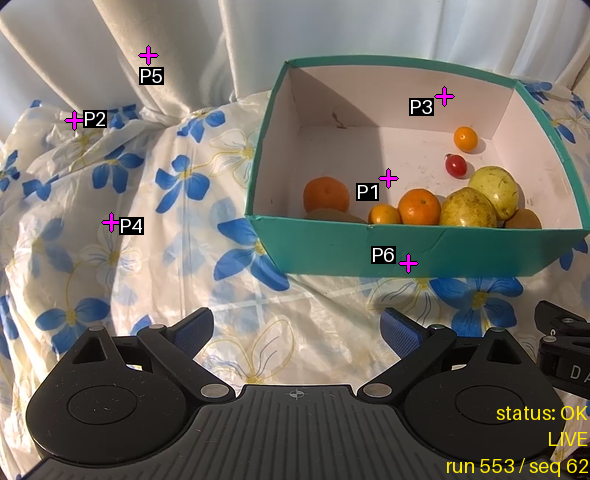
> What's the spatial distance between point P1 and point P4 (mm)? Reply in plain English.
Best guess: 368 mm.
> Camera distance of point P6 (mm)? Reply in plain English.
Close to 207 mm.
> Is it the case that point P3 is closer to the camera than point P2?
yes
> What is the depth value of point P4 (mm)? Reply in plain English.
The depth is 326 mm.
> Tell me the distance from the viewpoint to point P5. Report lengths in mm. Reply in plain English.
It's about 269 mm away.
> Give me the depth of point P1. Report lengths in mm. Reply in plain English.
Estimated at 292 mm.
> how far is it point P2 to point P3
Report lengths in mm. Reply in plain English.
That's roughly 547 mm.
